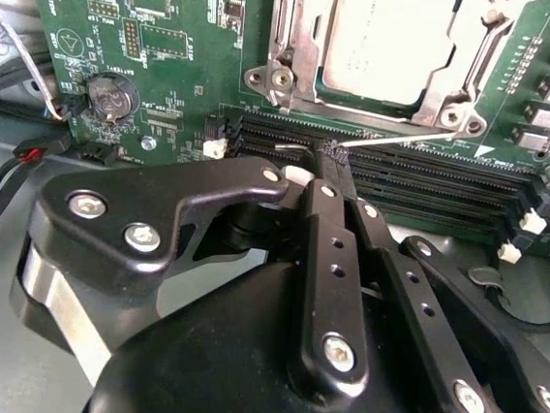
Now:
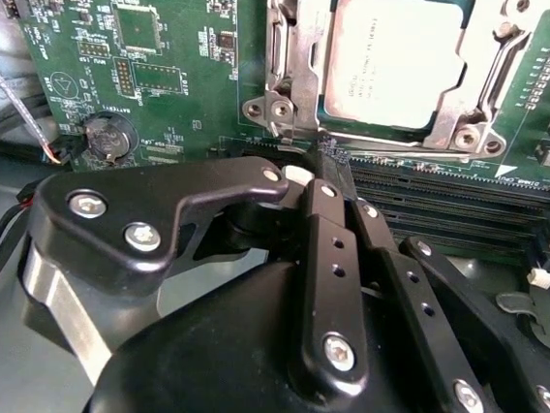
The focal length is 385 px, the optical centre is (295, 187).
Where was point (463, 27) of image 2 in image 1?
[454, 11]
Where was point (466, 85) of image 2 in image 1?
[454, 66]
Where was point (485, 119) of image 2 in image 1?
[469, 100]
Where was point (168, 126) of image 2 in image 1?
[170, 90]
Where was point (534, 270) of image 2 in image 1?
[503, 245]
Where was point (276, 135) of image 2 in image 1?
[274, 104]
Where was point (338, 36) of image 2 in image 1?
[341, 10]
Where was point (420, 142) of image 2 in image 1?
[409, 118]
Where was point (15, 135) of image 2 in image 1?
[13, 93]
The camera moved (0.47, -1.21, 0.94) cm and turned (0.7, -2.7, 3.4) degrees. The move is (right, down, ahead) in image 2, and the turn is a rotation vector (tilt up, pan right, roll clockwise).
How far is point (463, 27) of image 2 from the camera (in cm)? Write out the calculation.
In image 1: (454, 11)
Lens distortion: small
With the camera's turn undone = (454, 11) rotated by (-0.7, 2.7, -3.4) degrees = (464, 3)
Parallax in y = 3 - 27 = -24 px
Pixels from centre = 3 - 187 = -184 px
Depth = (focal length * move down - pixels from centre * move ahead) / parallax = (385 * (-1.21) - (-184) * 0.94) / (-24) = (-465.85 - (-172.96)) / (-24) = -292.89 / (-24) = 12.2 cm
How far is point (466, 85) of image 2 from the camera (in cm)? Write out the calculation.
In image 1: (454, 66)
Lens distortion: small
With the camera's turn undone = (454, 66) rotated by (-0.7, 2.7, -3.4) degrees = (467, 59)
Parallax in y = 59 - 85 = -26 px
Pixels from centre = 59 - 187 = -128 px
Depth = (focal length * move down - pixels from centre * move ahead) / parallax = (385 * (-1.21) - (-128) * 0.94) / (-26) = (-465.85 - (-120.32)) / (-26) = -345.53 / (-26) = 13.3 cm
